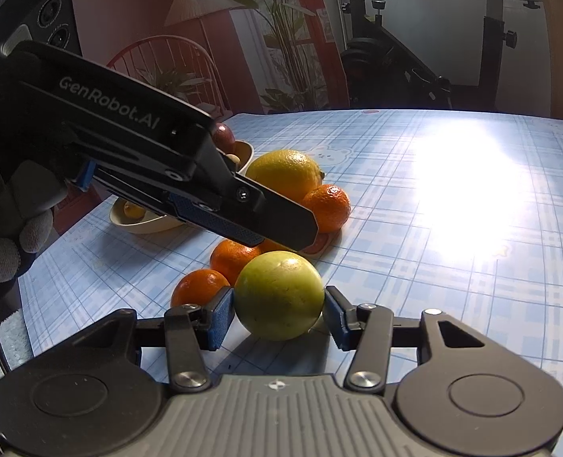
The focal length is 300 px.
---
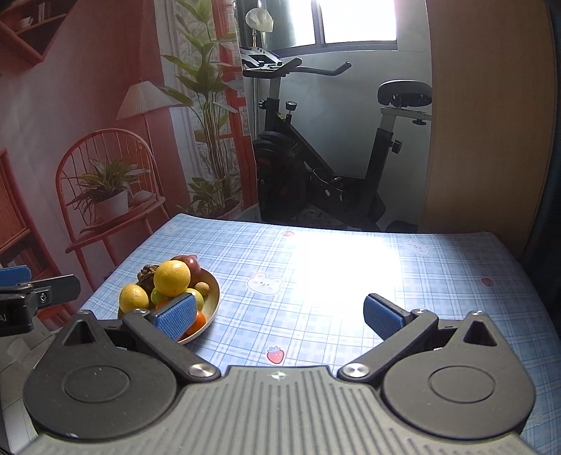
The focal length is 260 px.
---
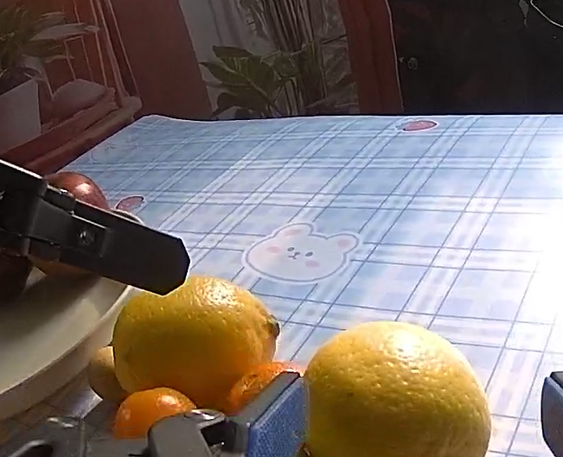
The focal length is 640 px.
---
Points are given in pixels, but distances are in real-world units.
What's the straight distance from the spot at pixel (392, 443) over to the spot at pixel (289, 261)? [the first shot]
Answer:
0.09 m.
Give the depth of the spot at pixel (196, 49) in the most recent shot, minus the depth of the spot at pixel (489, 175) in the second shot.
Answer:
0.57 m.
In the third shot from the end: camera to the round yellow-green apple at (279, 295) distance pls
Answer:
0.12 m.
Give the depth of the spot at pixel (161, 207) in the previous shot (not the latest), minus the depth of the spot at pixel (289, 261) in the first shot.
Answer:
0.87 m.
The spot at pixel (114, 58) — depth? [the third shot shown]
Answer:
0.97 m.
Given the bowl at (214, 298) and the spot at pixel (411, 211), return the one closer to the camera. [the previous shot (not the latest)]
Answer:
The bowl at (214, 298).
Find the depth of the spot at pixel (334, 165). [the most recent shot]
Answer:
0.44 m.
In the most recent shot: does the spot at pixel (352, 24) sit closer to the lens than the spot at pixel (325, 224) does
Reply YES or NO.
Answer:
NO.
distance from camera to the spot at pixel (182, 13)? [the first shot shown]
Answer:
0.73 m.
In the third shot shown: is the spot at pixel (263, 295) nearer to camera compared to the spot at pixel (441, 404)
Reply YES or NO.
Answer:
NO.
